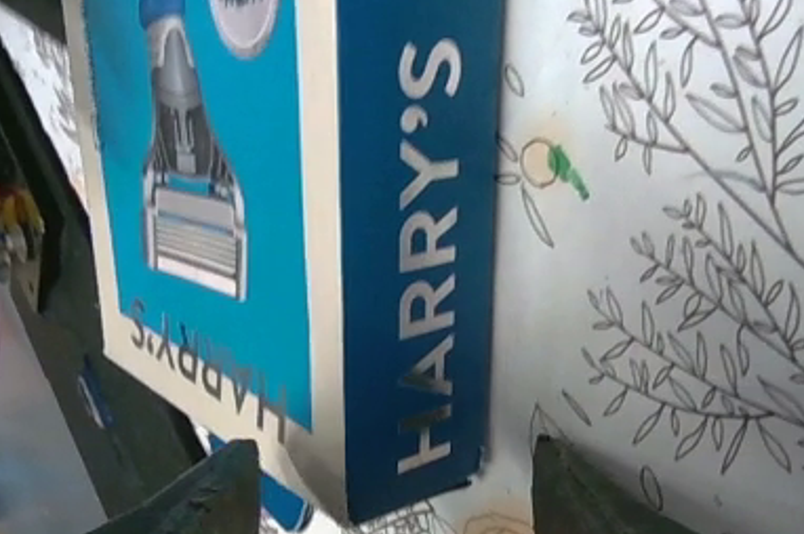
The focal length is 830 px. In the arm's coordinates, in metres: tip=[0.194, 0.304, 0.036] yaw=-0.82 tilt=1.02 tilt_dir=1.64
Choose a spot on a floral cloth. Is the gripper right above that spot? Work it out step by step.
Floral cloth: at (790, 137)
Going straight down, the gripper lands at: (397, 458)
Gap right in the picture ≈ 0.054 m
Gap up in the picture ≈ 0.058 m
Picture right, in the arm's axes = (cos(yaw), sin(yaw)) = (cos(-0.82), sin(-0.82)) = (0.682, -0.731)
Picture up, in the arm's axes = (-sin(yaw), cos(yaw)) = (0.731, 0.682)
Move = gap right × picture right + gap up × picture up = 0.054 × (0.682, -0.731) + 0.058 × (0.731, 0.682) = (0.079, 0.000) m
Goal = tip + move = (0.194, 0.304) + (0.079, 0.000) = (0.273, 0.304) m
Distance to move = √(0.079² + 0.000²) = 0.079 m
Lined up (within 0.02 m)? 0.079 ≥ 0.02, so no
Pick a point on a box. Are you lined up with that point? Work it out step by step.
Box: at (285, 1)
Going straight down, the gripper lands at: (397, 458)
Gap right in the picture ≈ -0.012 m
Gap up in the picture ≈ 0.077 m
Picture right, in the arm's axes = (cos(yaw), sin(yaw)) = (cos(-0.82), sin(-0.82)) = (0.682, -0.731)
Picture up, in the arm's axes = (-sin(yaw), cos(yaw)) = (0.731, 0.682)
Move = gap right × picture right + gap up × picture up = -0.012 × (0.682, -0.731) + 0.077 × (0.731, 0.682) = (0.048, 0.061) m
Goal = tip + move = (0.194, 0.304) + (0.048, 0.061) = (0.242, 0.365) m
Distance to move = √(0.048² + 0.061²) = 0.078 m
Lined up (within 0.02 m)? 0.078 ≥ 0.02, so no
